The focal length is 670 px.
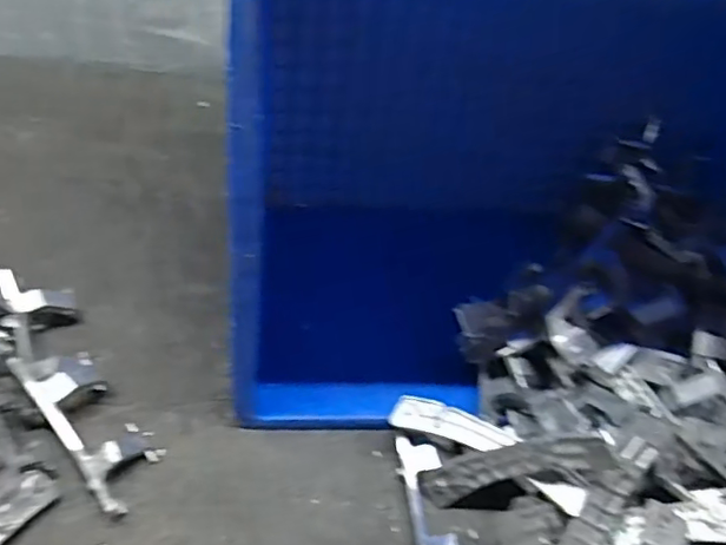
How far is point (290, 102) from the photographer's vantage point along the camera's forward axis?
0.692m

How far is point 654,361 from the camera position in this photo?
60.1cm

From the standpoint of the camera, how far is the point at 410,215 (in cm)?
81.4

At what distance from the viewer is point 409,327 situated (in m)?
0.829

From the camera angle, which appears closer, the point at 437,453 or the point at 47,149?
the point at 437,453

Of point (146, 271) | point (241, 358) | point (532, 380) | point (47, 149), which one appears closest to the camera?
point (241, 358)

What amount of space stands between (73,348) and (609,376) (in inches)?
19.13

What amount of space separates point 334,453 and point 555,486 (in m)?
0.184

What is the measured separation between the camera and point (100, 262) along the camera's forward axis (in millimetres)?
700

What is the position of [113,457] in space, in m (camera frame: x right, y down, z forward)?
(-0.196, 0.145, 0.521)

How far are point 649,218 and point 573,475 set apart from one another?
295 mm

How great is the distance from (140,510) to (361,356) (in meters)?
0.364

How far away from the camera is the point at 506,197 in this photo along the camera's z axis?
2.589ft

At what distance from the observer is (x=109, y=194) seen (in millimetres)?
764

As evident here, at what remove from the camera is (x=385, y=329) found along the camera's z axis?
2.726 ft

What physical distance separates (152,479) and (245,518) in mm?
84

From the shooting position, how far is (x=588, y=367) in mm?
602

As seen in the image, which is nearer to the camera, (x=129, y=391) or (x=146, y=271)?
(x=129, y=391)

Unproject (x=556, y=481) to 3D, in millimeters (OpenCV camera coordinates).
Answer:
(148, 161, 529)

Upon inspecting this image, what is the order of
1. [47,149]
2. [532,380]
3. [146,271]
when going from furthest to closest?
[47,149] > [146,271] > [532,380]

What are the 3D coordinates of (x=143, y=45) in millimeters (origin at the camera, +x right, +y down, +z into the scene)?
(-319, -329, 955)

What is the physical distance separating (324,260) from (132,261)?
0.235 metres

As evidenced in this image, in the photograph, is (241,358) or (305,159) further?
(305,159)
